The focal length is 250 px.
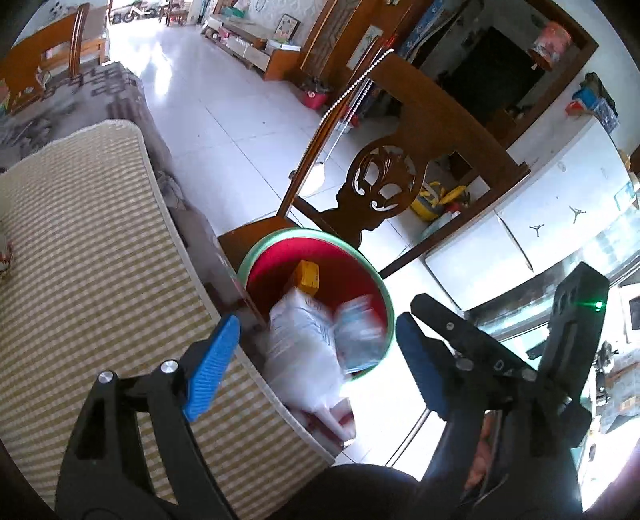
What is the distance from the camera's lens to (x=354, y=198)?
23.02 inches

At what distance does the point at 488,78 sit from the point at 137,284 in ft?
13.04

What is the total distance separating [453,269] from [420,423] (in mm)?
944

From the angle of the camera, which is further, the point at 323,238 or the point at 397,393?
the point at 397,393

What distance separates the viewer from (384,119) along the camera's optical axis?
7.910 ft

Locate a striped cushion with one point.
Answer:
(92, 248)

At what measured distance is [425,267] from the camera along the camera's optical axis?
5.013ft

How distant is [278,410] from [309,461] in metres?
0.06

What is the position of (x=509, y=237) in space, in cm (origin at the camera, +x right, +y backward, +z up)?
(101.3, -102.6, 7.6)

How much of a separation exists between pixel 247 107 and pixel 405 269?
1658 mm

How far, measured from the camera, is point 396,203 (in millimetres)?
535

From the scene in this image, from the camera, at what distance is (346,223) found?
2.062ft

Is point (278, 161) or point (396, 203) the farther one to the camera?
point (278, 161)

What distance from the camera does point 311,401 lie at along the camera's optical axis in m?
0.18

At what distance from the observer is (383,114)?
2.34m

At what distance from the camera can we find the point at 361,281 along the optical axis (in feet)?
1.40

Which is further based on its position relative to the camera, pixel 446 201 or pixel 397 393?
pixel 446 201

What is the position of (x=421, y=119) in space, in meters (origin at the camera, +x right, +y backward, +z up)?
(0.205, -0.414, 0.265)
